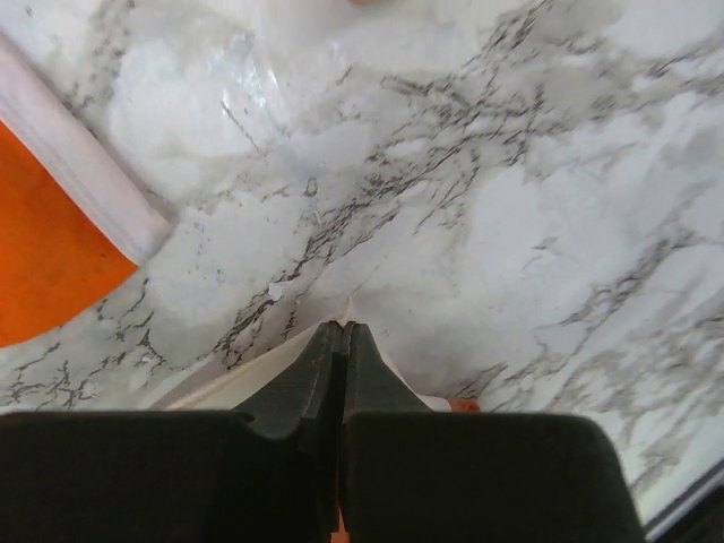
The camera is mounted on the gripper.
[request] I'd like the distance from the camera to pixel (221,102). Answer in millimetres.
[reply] 156 mm
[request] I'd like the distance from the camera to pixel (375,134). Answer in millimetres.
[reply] 179 mm
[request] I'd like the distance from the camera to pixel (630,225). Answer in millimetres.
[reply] 244 mm
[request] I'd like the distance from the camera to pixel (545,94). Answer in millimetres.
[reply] 202 mm
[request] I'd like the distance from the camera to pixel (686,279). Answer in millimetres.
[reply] 273 mm
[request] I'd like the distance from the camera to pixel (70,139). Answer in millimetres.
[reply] 137 mm
